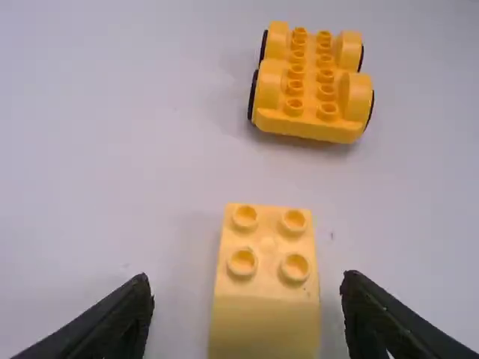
Prompt: Move the jaws to point at the block seen at x=269, y=242: how far each way, in millimetres? Roughly is fine. Format: JSON Use signs: + is right and down.
Response: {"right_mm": 6, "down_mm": -19}

Prompt: Range to the block seen at x=269, y=242, in millimetres? Roughly is fine. Format: JSON
Response: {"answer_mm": 87}

